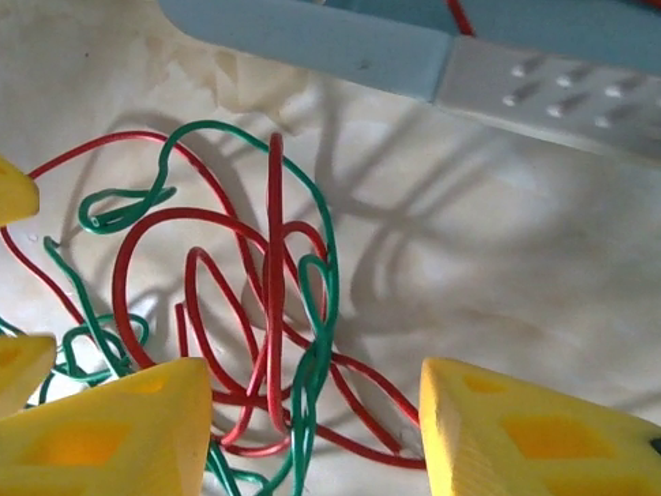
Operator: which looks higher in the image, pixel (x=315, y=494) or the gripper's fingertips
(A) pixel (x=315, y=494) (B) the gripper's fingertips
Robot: B
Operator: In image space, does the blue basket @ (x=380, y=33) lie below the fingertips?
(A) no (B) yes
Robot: A
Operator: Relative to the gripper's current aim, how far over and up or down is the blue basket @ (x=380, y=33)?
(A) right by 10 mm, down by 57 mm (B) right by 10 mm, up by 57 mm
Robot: B
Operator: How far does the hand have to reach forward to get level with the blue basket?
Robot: 19 mm
